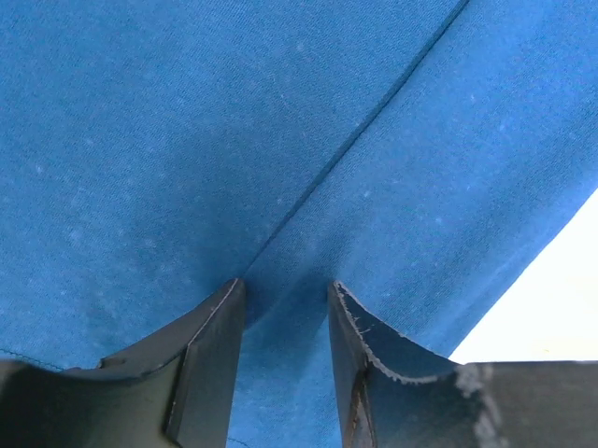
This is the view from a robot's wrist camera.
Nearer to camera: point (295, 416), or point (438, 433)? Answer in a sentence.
When point (295, 416) and point (438, 433) are compared by distance to the camera, the closer is point (438, 433).

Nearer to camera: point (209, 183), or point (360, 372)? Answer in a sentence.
When point (209, 183) and point (360, 372) are compared by distance to the camera, the closer is point (360, 372).

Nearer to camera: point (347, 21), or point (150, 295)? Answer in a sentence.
When point (347, 21) and point (150, 295) are compared by distance to the camera, the closer is point (347, 21).

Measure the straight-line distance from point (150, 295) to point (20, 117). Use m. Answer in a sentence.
From point (150, 295) to point (20, 117) it is 0.072 metres.

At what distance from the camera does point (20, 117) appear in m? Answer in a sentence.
The estimated depth of point (20, 117) from the camera is 0.113 metres.

